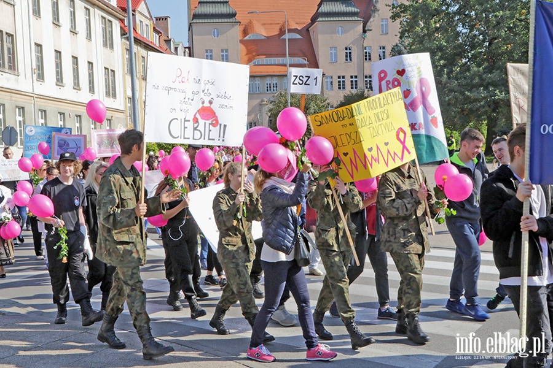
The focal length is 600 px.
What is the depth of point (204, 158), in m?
7.039
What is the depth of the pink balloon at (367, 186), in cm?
609.8
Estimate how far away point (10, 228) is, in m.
9.070
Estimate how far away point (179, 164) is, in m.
5.879
